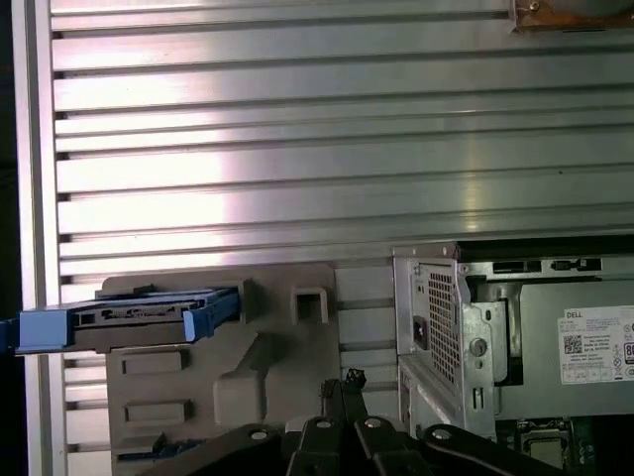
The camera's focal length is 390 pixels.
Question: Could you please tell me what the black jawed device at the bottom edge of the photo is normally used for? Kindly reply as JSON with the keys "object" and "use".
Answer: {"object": "gripper", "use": "grasping and holding objects"}

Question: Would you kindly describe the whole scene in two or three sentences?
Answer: An open computer with a Dell label inside it sits at the lower right on a ridged metal worktop. To its left is a grey moulded holder with raised shapes, and a blue and black frame-like part is above its left side. The dark jaws of a gripper reach in from the bottom, and part of a copper-coloured object shows at the top right.

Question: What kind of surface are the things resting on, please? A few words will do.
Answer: A slatted, silvery metal surface

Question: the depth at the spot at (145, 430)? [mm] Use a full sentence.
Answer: The distance from the camera to the spot at (145, 430) is 353 millimetres.

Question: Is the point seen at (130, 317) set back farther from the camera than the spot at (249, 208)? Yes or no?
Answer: no

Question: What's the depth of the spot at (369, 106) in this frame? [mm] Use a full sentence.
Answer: From the viewpoint of this photo, the spot at (369, 106) is 377 millimetres away.

